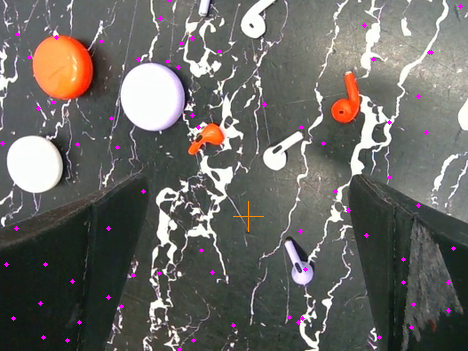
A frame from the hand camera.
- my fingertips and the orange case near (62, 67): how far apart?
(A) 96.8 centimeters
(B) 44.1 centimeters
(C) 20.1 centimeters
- C
